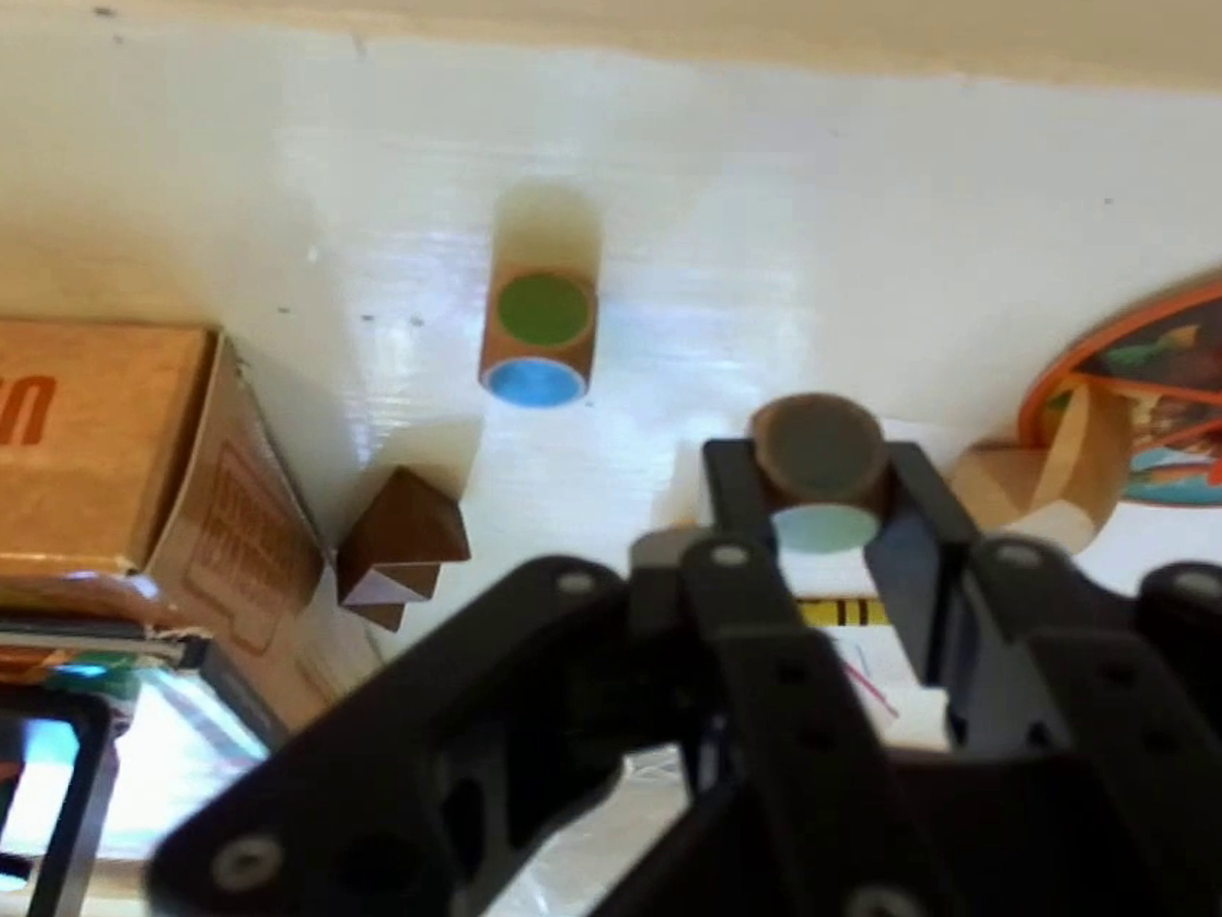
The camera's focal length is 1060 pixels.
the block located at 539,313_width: 0.019 m
